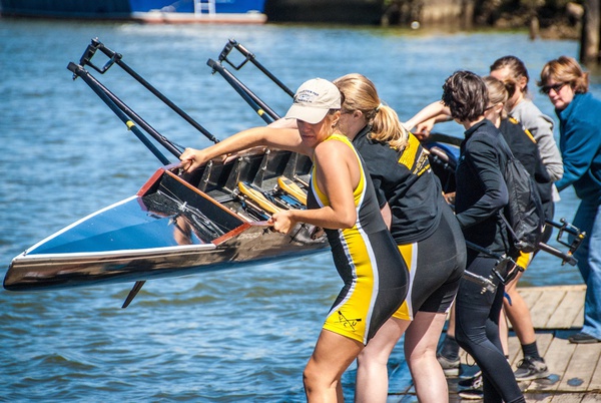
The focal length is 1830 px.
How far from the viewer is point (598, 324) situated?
1190cm

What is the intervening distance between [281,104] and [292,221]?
36.8 m

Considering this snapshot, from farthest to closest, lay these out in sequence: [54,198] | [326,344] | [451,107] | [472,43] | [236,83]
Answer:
1. [472,43]
2. [54,198]
3. [236,83]
4. [451,107]
5. [326,344]

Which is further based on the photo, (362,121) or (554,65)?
(554,65)

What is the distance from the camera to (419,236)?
26.9 ft

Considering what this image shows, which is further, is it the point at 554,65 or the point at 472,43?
the point at 472,43

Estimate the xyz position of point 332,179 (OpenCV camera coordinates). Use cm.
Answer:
(13, -9, 730)

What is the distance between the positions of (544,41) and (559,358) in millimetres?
66711

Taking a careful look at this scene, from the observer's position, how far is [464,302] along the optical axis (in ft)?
29.6

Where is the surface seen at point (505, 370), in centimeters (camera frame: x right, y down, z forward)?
(99, 82, 886)

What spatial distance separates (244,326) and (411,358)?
7.95m

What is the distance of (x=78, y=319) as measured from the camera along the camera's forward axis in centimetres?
1714

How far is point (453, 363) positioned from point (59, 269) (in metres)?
3.07

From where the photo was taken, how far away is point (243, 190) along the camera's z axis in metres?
12.4

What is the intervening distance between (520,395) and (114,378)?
5.50m

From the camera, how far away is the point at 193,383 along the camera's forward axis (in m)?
13.3

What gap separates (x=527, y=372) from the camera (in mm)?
10906

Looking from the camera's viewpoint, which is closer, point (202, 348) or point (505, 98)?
point (505, 98)

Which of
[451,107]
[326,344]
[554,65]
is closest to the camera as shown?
[326,344]

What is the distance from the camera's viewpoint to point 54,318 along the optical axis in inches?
683

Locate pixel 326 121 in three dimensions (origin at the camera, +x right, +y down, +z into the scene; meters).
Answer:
(0.11, -0.33, 7.57)

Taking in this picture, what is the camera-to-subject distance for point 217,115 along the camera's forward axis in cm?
4162

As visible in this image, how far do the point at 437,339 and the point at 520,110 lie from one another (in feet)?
9.03
